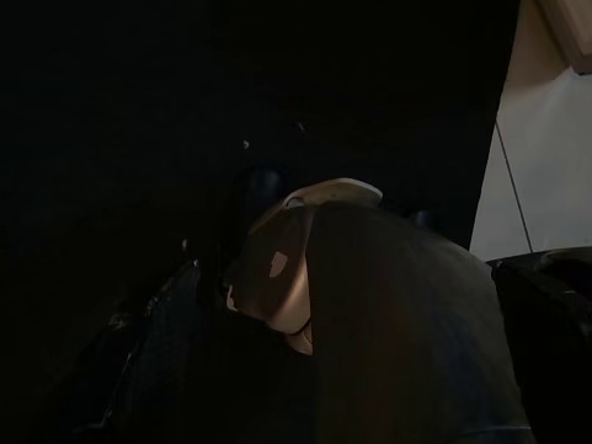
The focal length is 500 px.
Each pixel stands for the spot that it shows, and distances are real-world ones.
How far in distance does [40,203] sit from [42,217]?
1.5cm

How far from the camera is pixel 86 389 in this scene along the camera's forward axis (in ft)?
0.23

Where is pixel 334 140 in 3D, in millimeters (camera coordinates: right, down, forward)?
(49, -103, 636)

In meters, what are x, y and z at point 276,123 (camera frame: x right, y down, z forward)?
(-0.023, -0.121, 0.615)

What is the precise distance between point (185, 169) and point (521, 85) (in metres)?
0.48

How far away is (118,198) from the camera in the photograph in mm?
584

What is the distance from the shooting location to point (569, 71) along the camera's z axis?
72.0cm

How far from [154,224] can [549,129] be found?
57.9 cm

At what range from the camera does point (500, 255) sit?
0.73m

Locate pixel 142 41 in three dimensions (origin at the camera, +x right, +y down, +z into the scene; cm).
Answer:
(-17.4, -20.5, 57.0)

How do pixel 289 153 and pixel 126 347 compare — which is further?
pixel 289 153

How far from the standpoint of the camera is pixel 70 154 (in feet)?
1.86

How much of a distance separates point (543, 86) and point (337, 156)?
0.33 m

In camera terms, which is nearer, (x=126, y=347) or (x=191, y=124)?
(x=126, y=347)

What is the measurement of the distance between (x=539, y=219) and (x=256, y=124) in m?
0.46

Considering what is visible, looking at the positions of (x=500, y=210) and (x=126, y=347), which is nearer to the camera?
(x=126, y=347)

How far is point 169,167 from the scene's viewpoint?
23.30 inches

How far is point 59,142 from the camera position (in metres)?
0.56

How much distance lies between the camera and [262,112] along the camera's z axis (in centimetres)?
60.9

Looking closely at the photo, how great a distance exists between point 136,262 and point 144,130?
0.506ft

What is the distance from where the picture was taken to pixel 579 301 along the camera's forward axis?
3.29 inches
